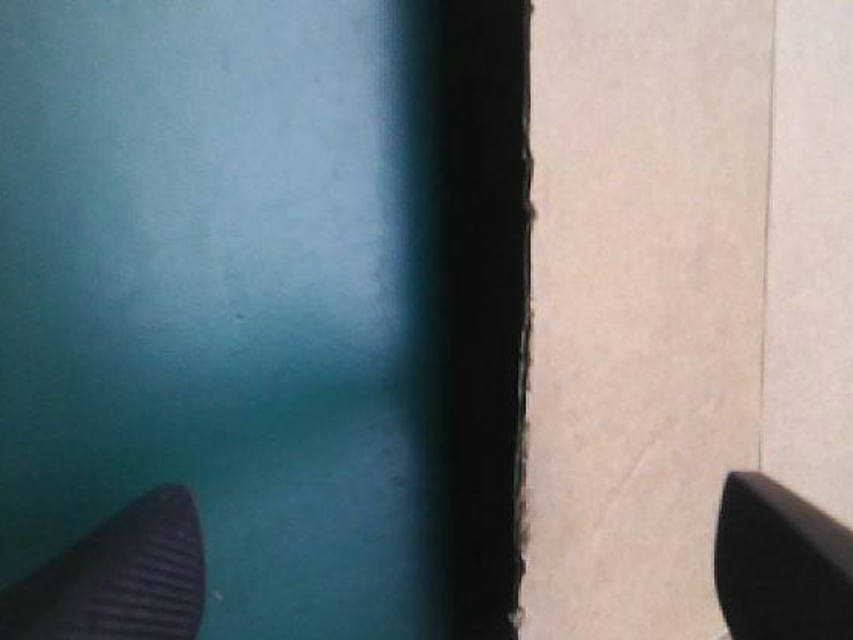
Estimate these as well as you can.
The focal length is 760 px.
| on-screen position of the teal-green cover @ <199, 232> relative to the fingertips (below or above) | above |
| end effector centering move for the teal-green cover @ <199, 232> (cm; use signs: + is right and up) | (-4.6, +4.0) |
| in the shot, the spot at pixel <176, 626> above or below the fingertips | below |
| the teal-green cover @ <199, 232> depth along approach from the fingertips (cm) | 3.3 |
